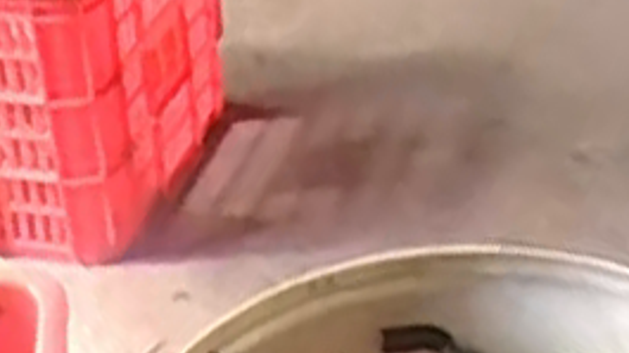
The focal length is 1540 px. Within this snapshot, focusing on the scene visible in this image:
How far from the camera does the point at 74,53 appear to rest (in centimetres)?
139.3

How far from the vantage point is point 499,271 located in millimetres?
769

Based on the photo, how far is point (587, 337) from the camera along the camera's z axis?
0.77 metres

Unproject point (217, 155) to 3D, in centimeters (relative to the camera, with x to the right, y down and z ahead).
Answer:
(-11.1, -2.4, 174.8)

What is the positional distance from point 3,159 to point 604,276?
858 mm

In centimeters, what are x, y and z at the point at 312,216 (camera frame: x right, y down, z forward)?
(-0.3, 4.3, 162.7)

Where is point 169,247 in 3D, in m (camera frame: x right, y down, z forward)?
(-0.149, 0.073, 1.576)

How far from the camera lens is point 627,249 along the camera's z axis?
58.95 inches

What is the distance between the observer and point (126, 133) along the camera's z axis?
1.50m

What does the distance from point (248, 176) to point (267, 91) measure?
0.788ft

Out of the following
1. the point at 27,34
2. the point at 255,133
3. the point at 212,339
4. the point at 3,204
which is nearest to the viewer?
the point at 212,339

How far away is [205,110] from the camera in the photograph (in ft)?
5.61

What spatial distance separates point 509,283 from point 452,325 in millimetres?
40

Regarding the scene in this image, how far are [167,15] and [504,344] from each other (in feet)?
3.10

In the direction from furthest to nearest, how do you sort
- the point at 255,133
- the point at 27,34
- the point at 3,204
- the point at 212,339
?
the point at 255,133
the point at 3,204
the point at 27,34
the point at 212,339

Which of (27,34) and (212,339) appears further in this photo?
(27,34)

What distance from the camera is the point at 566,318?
76.8 centimetres

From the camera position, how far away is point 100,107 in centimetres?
144.2

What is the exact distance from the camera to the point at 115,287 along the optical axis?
57.87 inches

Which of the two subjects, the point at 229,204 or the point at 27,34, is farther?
the point at 229,204

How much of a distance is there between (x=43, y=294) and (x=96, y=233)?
2.027 ft

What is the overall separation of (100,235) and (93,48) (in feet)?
0.72
